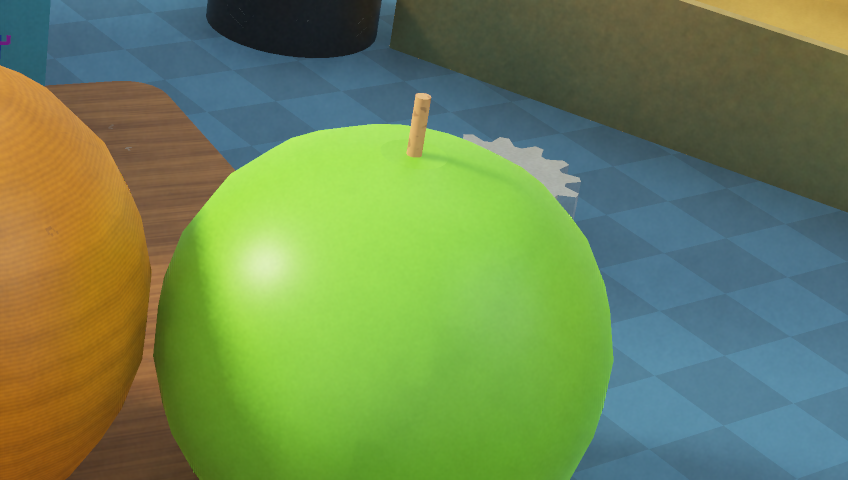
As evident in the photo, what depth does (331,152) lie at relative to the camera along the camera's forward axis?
327 mm

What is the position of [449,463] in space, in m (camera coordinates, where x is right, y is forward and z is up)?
(0.004, 0.311, -0.034)

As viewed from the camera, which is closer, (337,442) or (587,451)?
(337,442)

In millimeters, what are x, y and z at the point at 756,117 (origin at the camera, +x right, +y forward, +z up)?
(83, 511, 31)

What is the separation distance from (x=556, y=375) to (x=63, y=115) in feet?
0.29

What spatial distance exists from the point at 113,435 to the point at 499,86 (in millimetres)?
207

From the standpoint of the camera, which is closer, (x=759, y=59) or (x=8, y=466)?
(x=8, y=466)

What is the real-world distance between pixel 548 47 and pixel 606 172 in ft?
0.15

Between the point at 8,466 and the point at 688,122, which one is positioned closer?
the point at 8,466

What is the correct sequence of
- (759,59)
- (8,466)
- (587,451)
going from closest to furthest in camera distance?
(8,466) → (587,451) → (759,59)

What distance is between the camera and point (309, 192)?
31.8 centimetres

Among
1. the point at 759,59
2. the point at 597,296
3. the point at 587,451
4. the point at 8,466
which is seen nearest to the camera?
the point at 8,466

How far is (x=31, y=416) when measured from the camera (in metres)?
0.30

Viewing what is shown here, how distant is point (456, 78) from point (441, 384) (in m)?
0.25

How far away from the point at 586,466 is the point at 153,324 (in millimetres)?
91

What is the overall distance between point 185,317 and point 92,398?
2.0cm

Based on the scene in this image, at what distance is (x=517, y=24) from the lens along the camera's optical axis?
537 millimetres

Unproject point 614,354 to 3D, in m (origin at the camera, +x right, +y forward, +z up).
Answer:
(0.040, 0.426, -0.024)

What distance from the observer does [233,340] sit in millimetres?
312

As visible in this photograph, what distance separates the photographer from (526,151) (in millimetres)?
475

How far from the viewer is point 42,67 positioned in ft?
1.38

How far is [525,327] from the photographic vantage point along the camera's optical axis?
1.025 feet

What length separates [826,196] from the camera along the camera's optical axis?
50.9 centimetres
